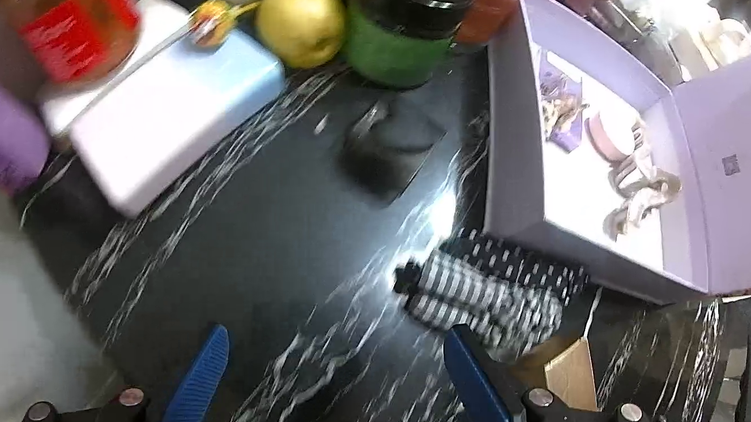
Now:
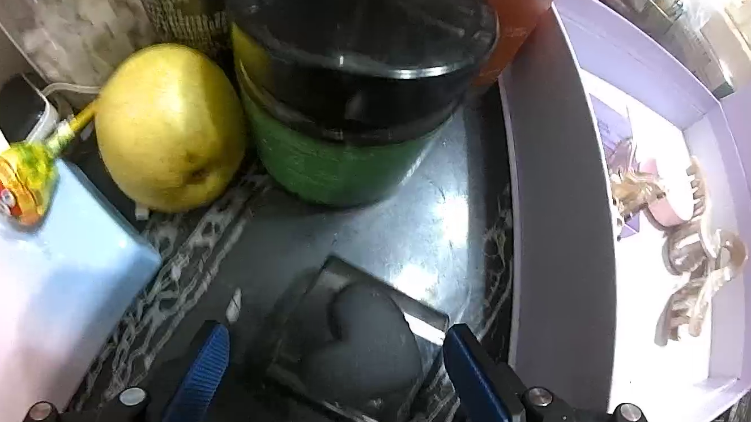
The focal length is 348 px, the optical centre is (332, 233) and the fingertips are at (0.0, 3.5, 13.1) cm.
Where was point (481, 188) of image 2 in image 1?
[470, 99]
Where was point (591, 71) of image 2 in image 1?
[554, 50]
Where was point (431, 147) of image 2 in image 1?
[440, 67]
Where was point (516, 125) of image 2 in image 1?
[496, 67]
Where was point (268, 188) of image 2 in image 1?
[346, 72]
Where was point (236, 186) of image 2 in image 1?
[329, 67]
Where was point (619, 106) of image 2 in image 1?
[573, 75]
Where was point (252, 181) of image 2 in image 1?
[337, 68]
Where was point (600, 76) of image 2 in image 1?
[558, 54]
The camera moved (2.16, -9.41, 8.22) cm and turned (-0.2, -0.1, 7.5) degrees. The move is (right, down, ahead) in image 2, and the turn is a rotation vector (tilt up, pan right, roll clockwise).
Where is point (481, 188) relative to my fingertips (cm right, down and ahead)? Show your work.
Same point in image 1: (470, 99)
Lens distortion: too large to triangulate
Depth by eye ~ 14.7 cm
Right of the camera ~ 6.8 cm
Down from the camera ~ -2.1 cm
From the fingertips = (right, down, depth) - fingertips = (6.8, -2.1, 14.7) - (0.0, 3.5, 13.1) = (6.8, -5.6, 1.6) cm
Between the fingers? no
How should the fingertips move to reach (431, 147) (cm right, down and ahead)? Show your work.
Same point in image 1: (440, 67)
Lens distortion: too large to triangulate
Depth by eye ~ 14.9 cm
Right of the camera ~ 4.4 cm
Down from the camera ~ -3.9 cm
From the fingertips = (right, down, depth) - fingertips = (4.4, -3.9, 14.9) - (0.0, 3.5, 13.1) = (4.4, -7.4, 1.8) cm
Between the fingers? no
